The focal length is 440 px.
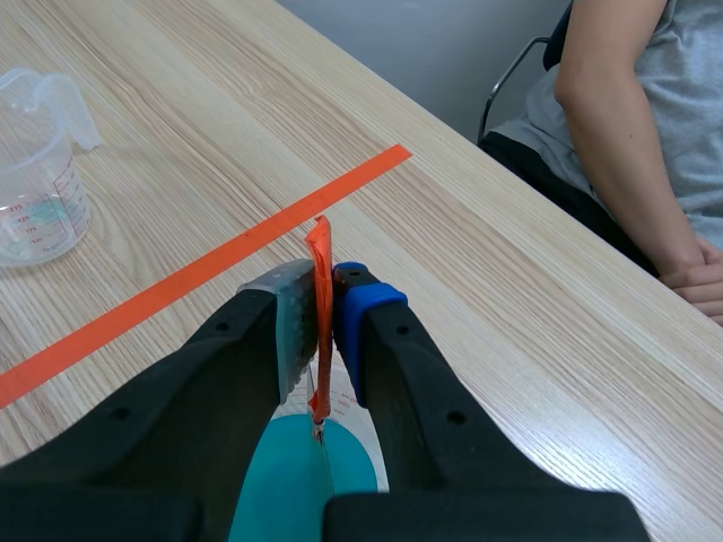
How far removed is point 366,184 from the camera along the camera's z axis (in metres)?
0.39

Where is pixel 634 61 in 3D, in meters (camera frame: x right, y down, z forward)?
(0.333, -0.259, 0.544)

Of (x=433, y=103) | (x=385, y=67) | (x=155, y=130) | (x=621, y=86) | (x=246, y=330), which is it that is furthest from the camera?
(x=433, y=103)

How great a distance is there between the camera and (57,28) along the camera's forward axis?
44.7 cm

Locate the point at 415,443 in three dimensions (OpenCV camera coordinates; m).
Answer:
(0.007, 0.026, 0.066)

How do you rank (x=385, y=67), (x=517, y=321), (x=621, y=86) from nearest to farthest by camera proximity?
(x=517, y=321)
(x=621, y=86)
(x=385, y=67)

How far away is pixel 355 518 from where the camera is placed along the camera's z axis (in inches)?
1.68

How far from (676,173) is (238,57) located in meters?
0.55

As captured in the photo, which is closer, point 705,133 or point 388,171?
point 388,171

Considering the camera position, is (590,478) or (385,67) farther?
(385,67)

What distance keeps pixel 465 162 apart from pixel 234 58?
0.875ft

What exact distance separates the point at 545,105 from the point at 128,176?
1.902 ft

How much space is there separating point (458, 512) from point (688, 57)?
0.68 m

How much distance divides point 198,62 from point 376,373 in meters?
0.46

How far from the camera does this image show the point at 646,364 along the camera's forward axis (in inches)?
13.01

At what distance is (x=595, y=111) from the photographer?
54.0 cm

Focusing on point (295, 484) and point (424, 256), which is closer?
point (295, 484)

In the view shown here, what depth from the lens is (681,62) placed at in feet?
1.75

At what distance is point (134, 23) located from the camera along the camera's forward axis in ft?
1.54

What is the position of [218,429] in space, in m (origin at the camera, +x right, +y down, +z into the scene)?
(-0.027, 0.029, 0.080)

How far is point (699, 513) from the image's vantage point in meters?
0.28

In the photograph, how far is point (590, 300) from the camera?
355mm

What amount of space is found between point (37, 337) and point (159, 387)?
0.901 ft
